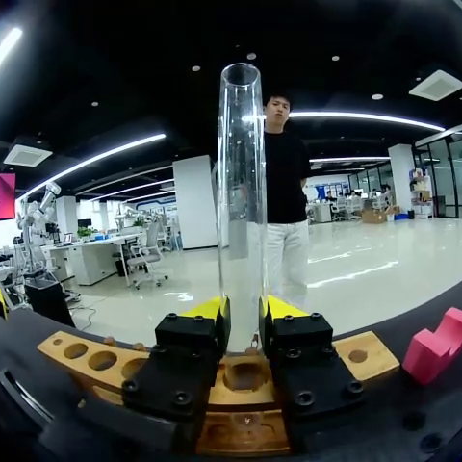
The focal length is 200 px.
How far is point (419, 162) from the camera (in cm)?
427.3
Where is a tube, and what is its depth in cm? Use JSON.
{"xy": [242, 192], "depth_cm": 8.7}
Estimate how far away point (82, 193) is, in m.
4.970
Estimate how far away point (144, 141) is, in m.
3.477
